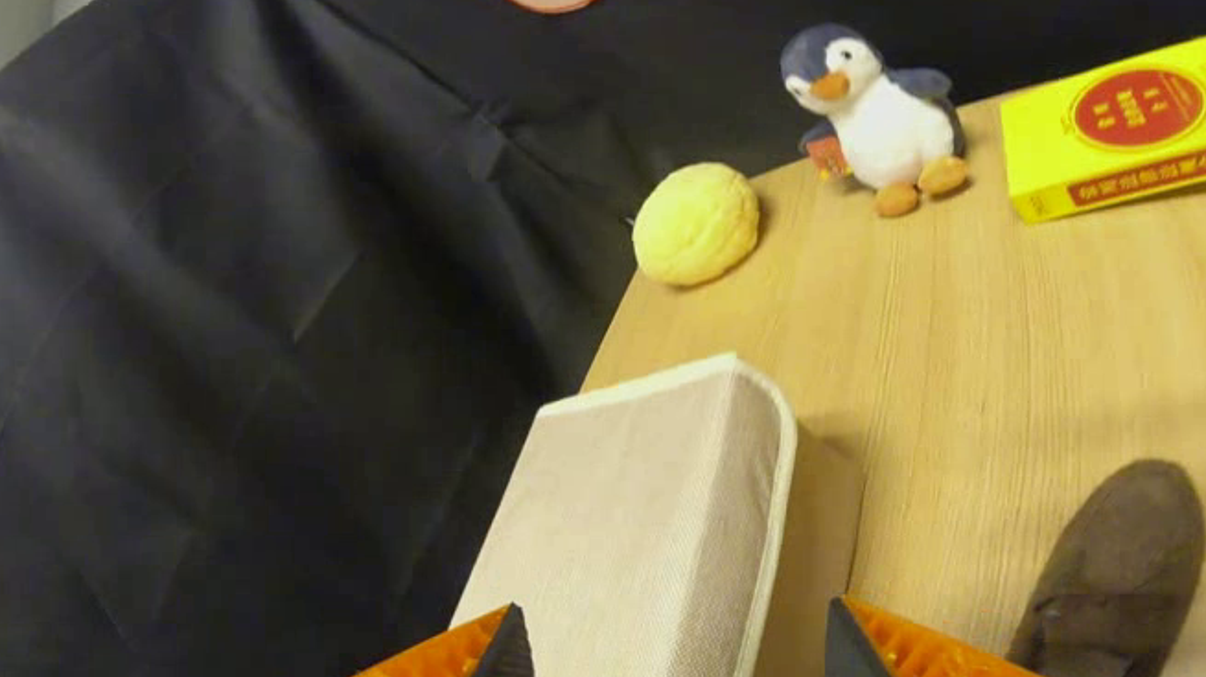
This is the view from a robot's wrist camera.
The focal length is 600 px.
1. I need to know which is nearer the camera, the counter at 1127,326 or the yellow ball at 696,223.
The counter is in front.
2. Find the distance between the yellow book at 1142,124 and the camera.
It's about 34.4 centimeters away.
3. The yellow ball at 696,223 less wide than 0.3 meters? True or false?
true
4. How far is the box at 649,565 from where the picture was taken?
It's 28.1 centimeters away.
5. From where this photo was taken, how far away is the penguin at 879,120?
Around 52.9 centimeters.
